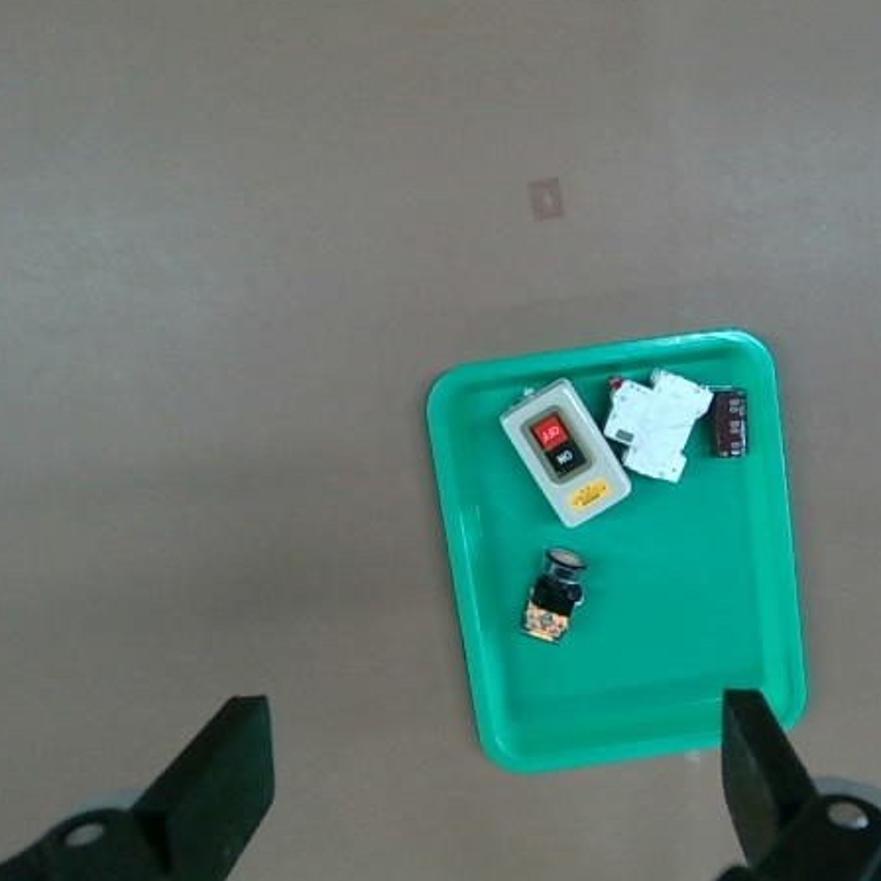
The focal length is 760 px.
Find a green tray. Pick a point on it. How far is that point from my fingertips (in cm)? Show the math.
Where the fingertips would meet: pixel (501, 707), depth ≈ 16.4 cm
Green tray: pixel (689, 616), depth ≈ 61.6 cm
Ahead = object depth - fingertip depth = 61.6 - 16.4 = 45.2 cm
Right of the fingertips ≈ 12.4 cm
Down from the fingertips ≈ 9.7 cm
Straight-line distance = sqrt(ahead^2 + right^2 + down^2) = sqrt(45.2^2 + 12.4^2 + 9.7^2) = 47.9 cm
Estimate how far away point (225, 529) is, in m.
0.601
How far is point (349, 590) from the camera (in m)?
0.610
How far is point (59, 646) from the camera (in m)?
0.610
